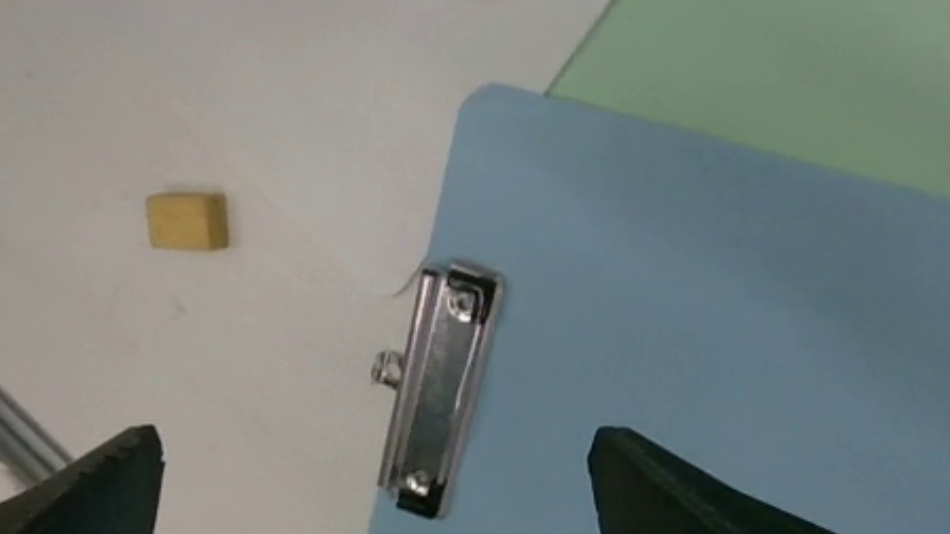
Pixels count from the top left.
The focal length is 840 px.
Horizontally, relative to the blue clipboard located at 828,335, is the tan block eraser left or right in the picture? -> Left.
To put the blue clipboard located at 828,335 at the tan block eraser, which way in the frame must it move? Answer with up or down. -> Up.
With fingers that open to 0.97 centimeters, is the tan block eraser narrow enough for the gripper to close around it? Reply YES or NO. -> NO.
